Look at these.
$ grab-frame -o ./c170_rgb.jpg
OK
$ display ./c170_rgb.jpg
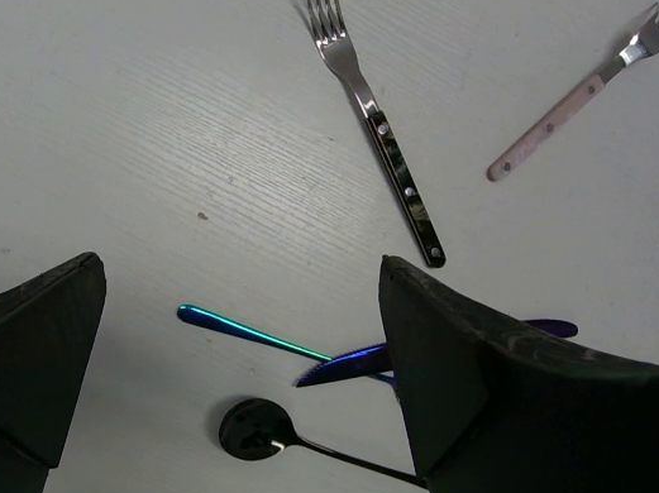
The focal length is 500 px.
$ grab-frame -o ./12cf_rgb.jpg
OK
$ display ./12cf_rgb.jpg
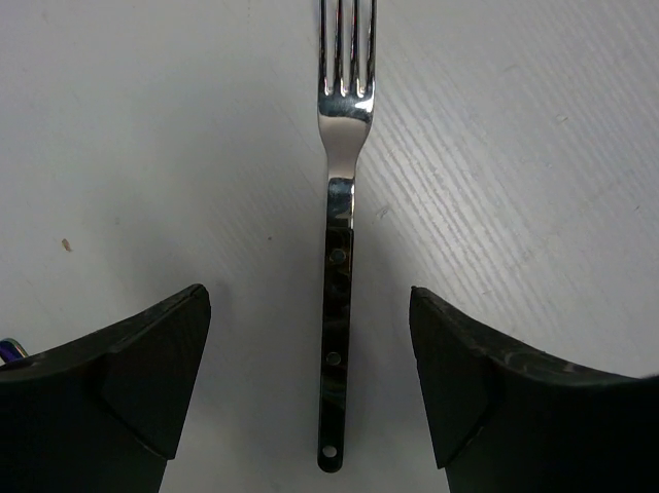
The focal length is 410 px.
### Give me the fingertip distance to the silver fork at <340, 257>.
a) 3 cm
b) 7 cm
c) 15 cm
a

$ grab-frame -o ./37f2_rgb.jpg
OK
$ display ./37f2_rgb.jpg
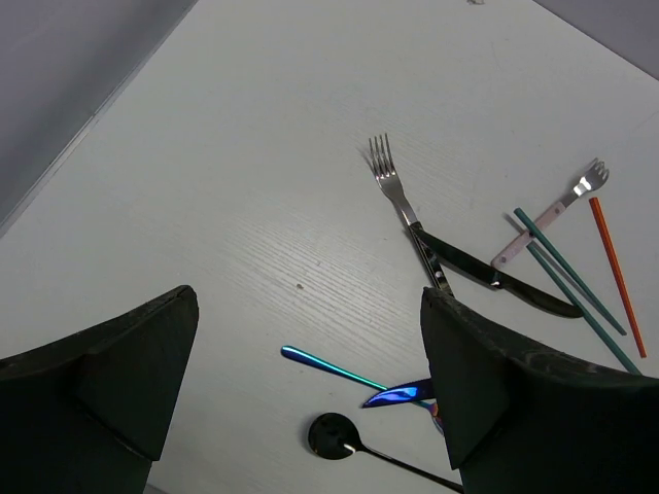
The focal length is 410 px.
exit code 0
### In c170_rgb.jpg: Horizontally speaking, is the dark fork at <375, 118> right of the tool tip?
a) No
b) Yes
b

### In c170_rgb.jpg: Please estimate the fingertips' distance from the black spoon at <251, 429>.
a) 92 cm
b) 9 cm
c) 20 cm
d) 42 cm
c

